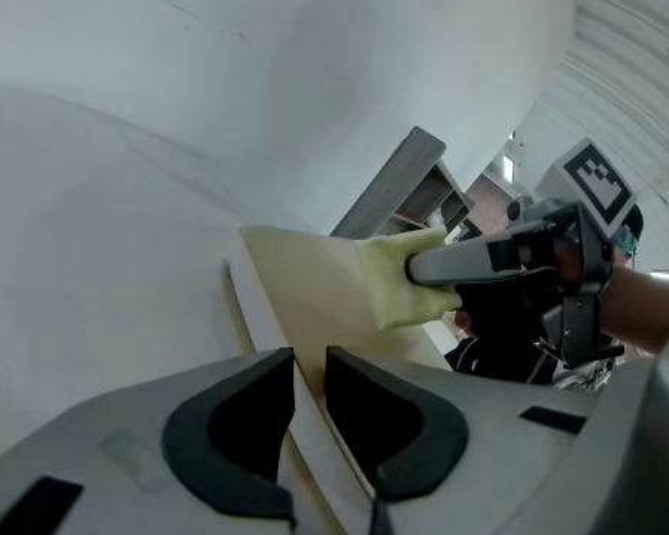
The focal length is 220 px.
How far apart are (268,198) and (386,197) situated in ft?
1.68

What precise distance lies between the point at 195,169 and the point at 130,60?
0.22 meters

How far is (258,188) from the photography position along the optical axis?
1.659ft

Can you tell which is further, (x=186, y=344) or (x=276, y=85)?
(x=276, y=85)

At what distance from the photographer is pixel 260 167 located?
462 millimetres

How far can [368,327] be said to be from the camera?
163 millimetres

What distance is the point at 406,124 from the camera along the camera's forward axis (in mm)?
607

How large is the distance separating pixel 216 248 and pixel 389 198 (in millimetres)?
632

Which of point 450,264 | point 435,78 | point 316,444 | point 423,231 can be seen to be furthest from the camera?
point 435,78

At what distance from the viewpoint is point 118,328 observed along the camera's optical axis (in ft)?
0.31

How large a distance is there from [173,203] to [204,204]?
1.34 inches

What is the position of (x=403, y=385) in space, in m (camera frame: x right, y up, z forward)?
(0.023, -0.039, 0.072)

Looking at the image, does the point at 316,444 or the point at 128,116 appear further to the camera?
the point at 128,116

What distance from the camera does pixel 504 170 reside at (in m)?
3.88

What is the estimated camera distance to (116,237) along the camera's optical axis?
0.393 ft

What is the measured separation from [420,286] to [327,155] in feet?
1.62

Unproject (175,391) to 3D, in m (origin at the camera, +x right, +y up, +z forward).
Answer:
(-0.051, -0.043, 0.060)

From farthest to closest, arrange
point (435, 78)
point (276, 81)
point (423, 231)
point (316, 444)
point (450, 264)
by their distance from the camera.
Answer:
point (435, 78) → point (276, 81) → point (423, 231) → point (450, 264) → point (316, 444)

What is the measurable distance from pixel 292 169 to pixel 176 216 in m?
0.40

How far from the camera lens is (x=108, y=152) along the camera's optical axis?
14.7cm

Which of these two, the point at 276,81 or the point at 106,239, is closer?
the point at 106,239

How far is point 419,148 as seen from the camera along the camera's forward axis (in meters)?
0.63

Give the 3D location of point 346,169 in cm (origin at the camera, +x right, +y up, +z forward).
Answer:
(4.0, 29.0, 62.8)
